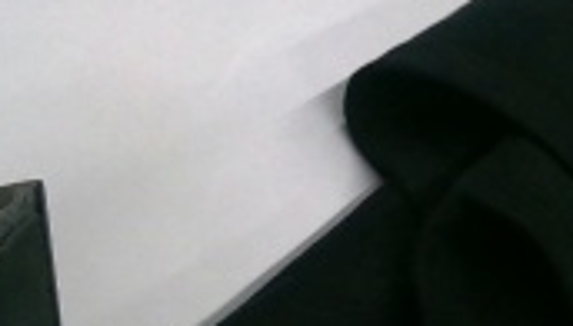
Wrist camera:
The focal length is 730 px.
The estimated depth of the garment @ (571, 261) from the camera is 0.154 metres.
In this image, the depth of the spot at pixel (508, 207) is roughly 0.155 metres.
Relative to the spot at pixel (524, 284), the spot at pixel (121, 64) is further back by 0.042 metres.
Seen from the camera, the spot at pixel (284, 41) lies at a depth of 0.224 metres.
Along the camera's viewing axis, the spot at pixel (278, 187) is 0.191 metres out.
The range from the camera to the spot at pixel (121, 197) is 0.178 metres.
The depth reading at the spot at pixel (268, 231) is 0.183 metres.
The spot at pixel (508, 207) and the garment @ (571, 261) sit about 0.018 metres from each other.
